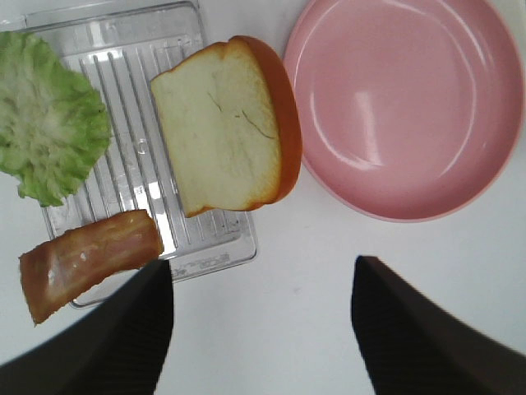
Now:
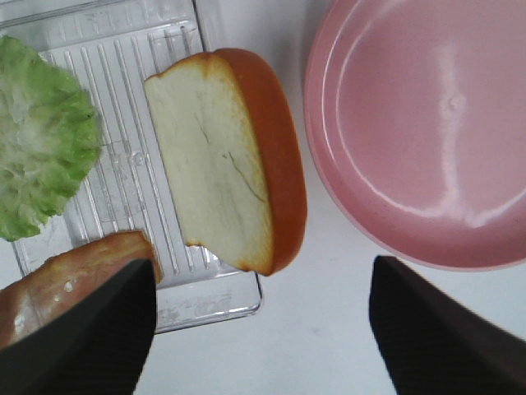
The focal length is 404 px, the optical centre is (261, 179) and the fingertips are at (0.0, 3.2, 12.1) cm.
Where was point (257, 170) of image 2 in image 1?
[268, 116]
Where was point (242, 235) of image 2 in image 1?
[251, 176]
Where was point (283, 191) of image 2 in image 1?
[288, 129]
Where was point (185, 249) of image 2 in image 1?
[184, 224]
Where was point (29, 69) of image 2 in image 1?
[51, 70]
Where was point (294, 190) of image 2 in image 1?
[294, 130]
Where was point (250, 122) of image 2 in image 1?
[264, 81]
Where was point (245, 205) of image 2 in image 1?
[256, 149]
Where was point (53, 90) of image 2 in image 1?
[70, 89]
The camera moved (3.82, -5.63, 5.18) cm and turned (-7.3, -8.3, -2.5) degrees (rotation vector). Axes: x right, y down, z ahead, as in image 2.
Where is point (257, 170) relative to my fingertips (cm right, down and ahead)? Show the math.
Same point in image 1: (268, 116)
Lens distortion: small
Corrected for the turn = (268, 116) rotated by (7.3, 8.3, 2.5) degrees = (332, 62)
Disparity in y = 62 − 170 = -108 px
Pixels from centre = 62 − 179 = -117 px
Depth = (focal length × move down − pixels from centre × move ahead) / disparity = (404 × (-5.63) − (-117) × 5.18) / (-108) = (-2274.52 − (-606.06)) / (-108) = -1668.46 / (-108) = 15.4 cm
Right of the camera = (x − centre x) × depth / focal length = (257 − 261) × 15.4 / 404 = -0.2 cm
Down from the camera = (y − centre y) × depth / focal length = (170 − 179) × 15.4 / 404 = -0.3 cm
Offset = (right, down, depth) − fingertips = (-0.2, -0.3, 15.4) − (0.0, 3.2, 12.1) = (-0.2, -3.5, 3.3) cm
Between the fingers? no
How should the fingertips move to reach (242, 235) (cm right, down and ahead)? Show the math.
Same point in image 1: (251, 176)
Lens distortion: small
Corrected for the turn = (251, 176) rotated by (7.3, 8.3, 2.5) degrees = (311, 125)
Disparity in y = 125 − 235 = -110 px
Pixels from centre = 125 − 179 = -54 px
Depth = (focal length × move down − pixels from centre × move ahead) / disparity = (404 × (-5.63) − (-54) × 5.18) / (-110) = (-2274.52 − (-279.72)) / (-110) = -1994.8 / (-110) = 18.1 cm
Right of the camera = (x − centre x) × depth / focal length = (242 − 261) × 18.1 / 404 = -0.9 cm
Down from the camera = (y − centre y) × depth / focal length = (235 − 179) × 18.1 / 404 = 2.5 cm
Offset = (right, down, depth) − fingertips = (-0.9, 2.5, 18.1) − (0.0, 3.2, 12.1) = (-0.9, -0.7, 6.0) cm
Between the fingers? no
